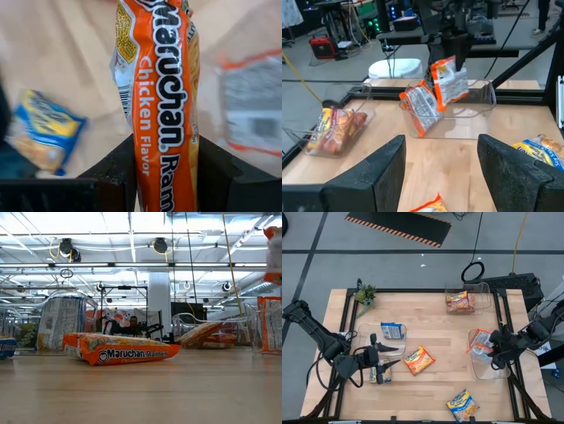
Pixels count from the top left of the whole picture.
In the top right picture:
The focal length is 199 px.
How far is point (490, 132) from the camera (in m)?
0.56
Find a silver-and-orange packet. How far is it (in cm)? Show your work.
Location: (420, 109)
Edge pixels: (409, 87), (432, 125)
Size in the image = sqrt((432 - 409)**2 + (125 - 87)**2) = 44 px
Physical size ~ 12.7 cm
Distance from the camera = focal length * physical size / size in the image = 199 * 12.7 / 44 = 57.4 cm
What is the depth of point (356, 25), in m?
4.38
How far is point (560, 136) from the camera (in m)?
0.53
